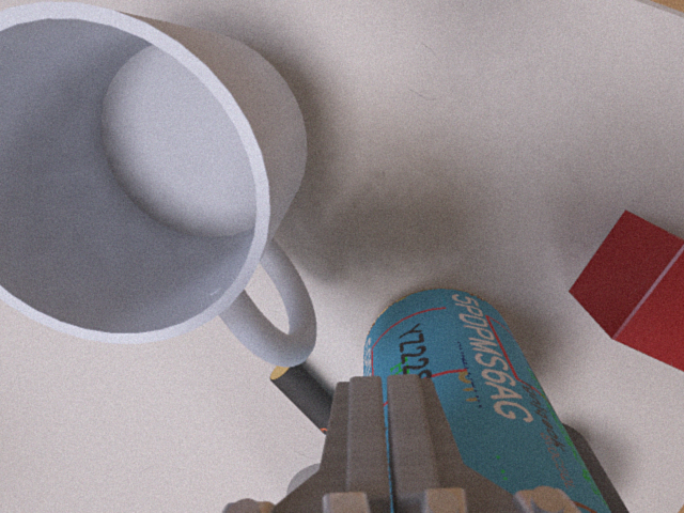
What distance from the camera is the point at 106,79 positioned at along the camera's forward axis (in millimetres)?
172

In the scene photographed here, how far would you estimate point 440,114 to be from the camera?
180 mm

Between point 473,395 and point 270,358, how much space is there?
5.9cm

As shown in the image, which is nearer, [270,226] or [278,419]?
[270,226]

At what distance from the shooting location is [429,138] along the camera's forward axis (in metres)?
0.18

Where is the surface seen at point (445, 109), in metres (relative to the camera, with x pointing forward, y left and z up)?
(0.179, -0.039, 0.055)

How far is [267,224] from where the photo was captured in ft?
0.38

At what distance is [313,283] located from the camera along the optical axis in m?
0.21

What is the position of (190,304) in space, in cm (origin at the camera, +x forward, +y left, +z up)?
(13.7, 4.2, -1.3)

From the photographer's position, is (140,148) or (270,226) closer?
(270,226)

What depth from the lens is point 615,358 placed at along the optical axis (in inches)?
8.46

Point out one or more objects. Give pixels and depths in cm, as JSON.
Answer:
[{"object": "battery", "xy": [305, 393], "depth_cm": 21.2}, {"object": "cube", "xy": [668, 296], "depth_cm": 15.9}, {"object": "mug", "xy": [117, 174], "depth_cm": 18.9}, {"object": "can", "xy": [480, 391], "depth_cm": 13.6}]

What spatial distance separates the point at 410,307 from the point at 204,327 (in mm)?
93

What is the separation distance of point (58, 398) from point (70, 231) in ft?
0.39

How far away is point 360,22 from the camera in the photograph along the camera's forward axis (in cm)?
17.0

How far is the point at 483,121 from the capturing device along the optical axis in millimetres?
180

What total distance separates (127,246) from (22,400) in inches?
4.85
